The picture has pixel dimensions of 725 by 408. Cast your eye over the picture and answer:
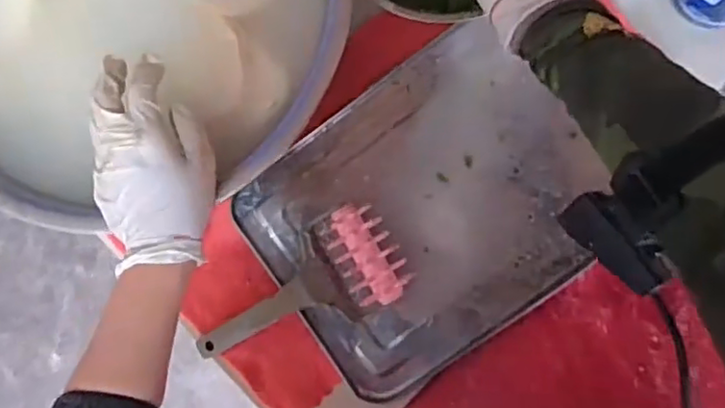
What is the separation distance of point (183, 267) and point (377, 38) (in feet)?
0.887

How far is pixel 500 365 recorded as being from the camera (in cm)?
54.3

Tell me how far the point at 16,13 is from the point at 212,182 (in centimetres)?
23.9

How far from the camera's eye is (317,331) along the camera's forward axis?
0.548 meters

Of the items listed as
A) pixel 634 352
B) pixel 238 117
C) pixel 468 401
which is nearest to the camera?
pixel 238 117

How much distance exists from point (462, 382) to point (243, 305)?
203 mm

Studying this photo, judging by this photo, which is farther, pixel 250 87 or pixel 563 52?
pixel 250 87

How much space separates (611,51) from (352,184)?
246mm

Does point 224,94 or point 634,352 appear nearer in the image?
point 224,94

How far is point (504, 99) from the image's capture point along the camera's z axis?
56.6 cm

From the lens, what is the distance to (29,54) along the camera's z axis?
502 mm

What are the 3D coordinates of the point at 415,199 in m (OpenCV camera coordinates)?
(0.047, -0.004, 0.563)

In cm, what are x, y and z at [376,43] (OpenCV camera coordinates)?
(1.2, -14.3, 56.1)

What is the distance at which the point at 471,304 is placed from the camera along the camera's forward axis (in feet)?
1.800

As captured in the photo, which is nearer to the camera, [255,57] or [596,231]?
[596,231]

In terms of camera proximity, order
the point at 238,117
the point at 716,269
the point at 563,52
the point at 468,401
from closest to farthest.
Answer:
1. the point at 716,269
2. the point at 563,52
3. the point at 238,117
4. the point at 468,401

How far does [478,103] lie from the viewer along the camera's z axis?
567 mm

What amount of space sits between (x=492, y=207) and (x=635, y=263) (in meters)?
0.180

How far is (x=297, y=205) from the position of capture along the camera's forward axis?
0.564 m

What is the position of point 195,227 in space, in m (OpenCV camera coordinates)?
(-0.118, 0.017, 0.436)

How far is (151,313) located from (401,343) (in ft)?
0.757

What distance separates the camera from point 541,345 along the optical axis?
1.798 ft

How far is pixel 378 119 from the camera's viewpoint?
22.25 inches
